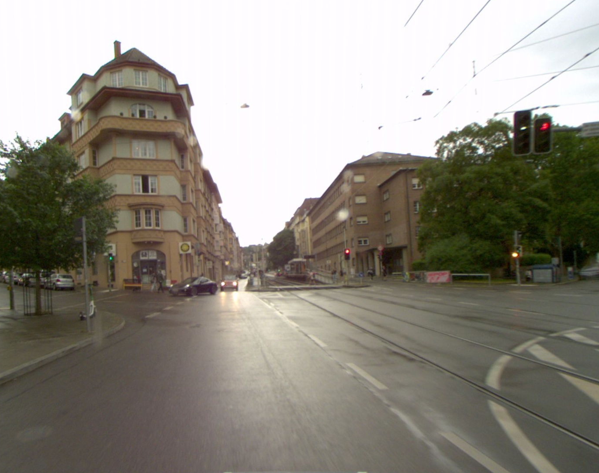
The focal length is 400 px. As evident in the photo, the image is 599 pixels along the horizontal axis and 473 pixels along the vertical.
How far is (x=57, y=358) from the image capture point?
22.2ft

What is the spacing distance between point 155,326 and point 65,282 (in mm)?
23683

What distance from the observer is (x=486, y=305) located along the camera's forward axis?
52.9 feet

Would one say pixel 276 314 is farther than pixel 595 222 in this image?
No

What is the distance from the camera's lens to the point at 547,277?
1498 inches

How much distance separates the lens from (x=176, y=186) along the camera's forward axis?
3523 centimetres

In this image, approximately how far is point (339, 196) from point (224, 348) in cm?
6812

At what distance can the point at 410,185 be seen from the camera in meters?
57.9

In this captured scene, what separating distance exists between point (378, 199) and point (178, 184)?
38134 mm

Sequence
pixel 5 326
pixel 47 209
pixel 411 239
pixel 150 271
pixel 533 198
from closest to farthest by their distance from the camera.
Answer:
pixel 5 326 < pixel 47 209 < pixel 150 271 < pixel 533 198 < pixel 411 239

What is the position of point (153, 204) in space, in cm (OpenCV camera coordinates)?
(-1272, -278, 3293)

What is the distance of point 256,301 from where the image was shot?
21679mm

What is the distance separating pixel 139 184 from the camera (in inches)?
1330

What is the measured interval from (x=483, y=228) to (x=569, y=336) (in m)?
31.9

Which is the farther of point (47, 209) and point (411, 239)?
point (411, 239)

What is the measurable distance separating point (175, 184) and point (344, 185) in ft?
137

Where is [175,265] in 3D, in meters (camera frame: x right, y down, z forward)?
(-11.21, 2.57, 33.94)

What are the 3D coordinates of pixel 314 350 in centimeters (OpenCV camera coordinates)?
(26, 242, 838)

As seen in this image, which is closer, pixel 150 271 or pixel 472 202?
pixel 150 271

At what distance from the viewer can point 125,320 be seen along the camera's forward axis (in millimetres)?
13457

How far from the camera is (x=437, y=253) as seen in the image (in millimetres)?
38090

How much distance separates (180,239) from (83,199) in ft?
70.8

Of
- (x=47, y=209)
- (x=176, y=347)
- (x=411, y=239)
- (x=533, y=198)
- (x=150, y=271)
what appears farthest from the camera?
(x=411, y=239)
